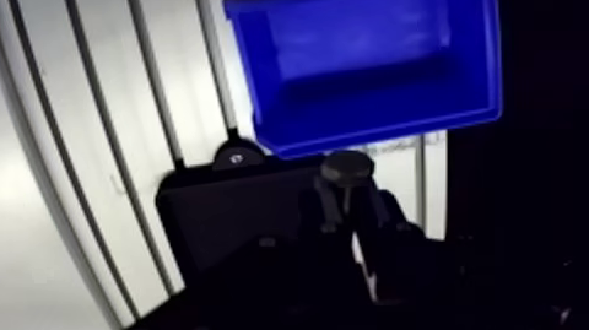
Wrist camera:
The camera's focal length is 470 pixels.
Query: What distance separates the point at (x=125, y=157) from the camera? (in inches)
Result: Roughly 14.8 inches.
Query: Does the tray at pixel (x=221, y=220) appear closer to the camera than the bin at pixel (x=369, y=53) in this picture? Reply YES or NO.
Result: NO
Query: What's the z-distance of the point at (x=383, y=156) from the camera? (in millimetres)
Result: Around 389 millimetres.
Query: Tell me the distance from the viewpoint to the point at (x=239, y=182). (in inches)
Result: The point at (x=239, y=182) sits about 14.7 inches away.
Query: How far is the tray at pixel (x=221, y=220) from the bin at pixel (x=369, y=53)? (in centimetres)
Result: It comes to 18.7 centimetres.
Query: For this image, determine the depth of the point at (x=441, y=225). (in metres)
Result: Roughly 0.422 metres.
